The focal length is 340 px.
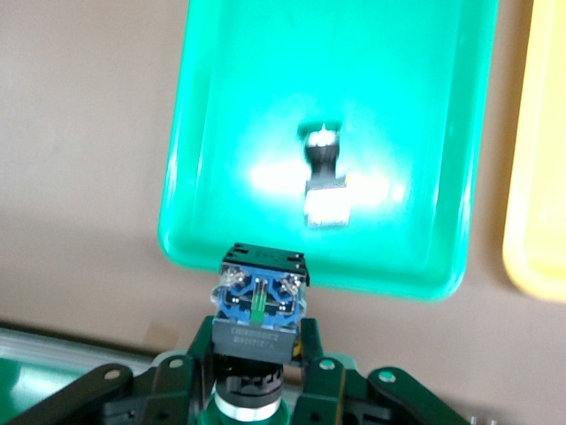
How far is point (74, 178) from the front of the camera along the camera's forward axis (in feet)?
1.032

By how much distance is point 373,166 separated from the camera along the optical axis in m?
0.299

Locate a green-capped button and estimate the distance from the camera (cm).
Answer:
(258,305), 13.9 cm

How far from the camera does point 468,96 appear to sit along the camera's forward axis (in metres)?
0.279

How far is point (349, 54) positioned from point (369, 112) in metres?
0.054

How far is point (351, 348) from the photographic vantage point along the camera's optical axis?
0.979 feet

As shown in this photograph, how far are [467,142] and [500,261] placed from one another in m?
0.106

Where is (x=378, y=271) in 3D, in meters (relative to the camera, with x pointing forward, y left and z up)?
(0.291, -0.080, -0.049)

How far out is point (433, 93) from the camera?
0.296m

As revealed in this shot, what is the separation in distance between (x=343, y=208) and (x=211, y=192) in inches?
4.65

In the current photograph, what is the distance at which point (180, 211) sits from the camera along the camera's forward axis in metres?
0.296

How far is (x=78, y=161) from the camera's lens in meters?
0.315

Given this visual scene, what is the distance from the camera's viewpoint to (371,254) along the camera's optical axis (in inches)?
11.70

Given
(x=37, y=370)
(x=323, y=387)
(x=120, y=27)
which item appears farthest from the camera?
(x=120, y=27)

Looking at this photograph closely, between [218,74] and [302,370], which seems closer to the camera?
[302,370]

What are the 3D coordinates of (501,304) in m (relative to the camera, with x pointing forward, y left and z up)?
(0.291, -0.186, -0.077)

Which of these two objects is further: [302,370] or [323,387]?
[302,370]

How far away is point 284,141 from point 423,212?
13.6 centimetres
